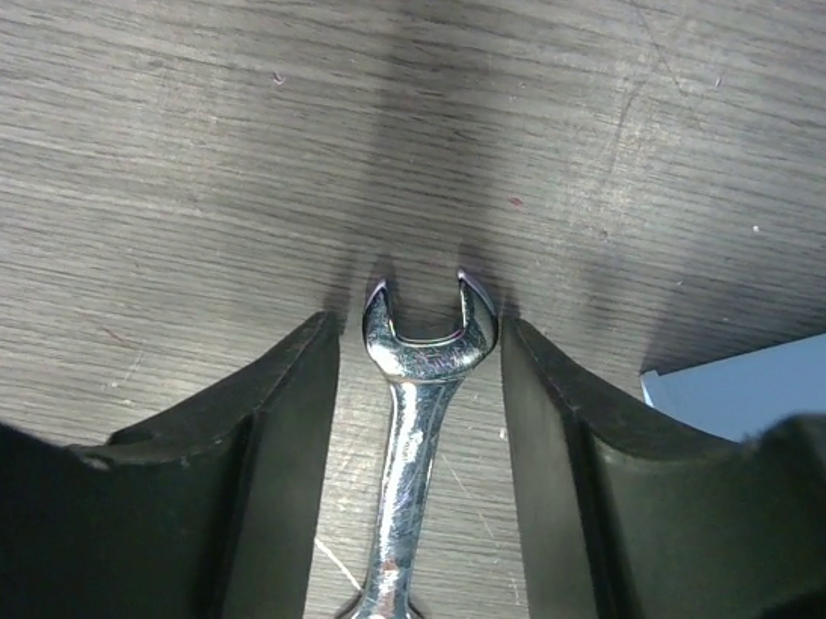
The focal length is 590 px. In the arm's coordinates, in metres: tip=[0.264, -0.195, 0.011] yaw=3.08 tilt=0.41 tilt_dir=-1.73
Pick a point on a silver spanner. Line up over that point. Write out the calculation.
Silver spanner: pixel (423, 370)
Where the gripper would land: (417, 324)
Offset right in the picture ≈ 0.002 m
Offset up in the picture ≈ -0.009 m
Picture right, in the arm's axes = (cos(yaw), sin(yaw)) = (cos(3.08), sin(3.08)) = (-0.998, 0.062)
Picture up, in the arm's axes = (-sin(yaw), cos(yaw)) = (-0.062, -0.998)
Move = offset right · picture right + offset up · picture up = 0.002 · (-0.998, 0.062) + (-0.009) · (-0.062, -0.998) = (-0.001, 0.009) m
New position = tip + move = (0.264, -0.195) + (-0.001, 0.009) = (0.263, -0.186) m
Length of the move = √((-0.001)² + 0.009²) = 0.009 m
Lined up before moving (within 0.02 m)? 0.009 < 0.02, so yes
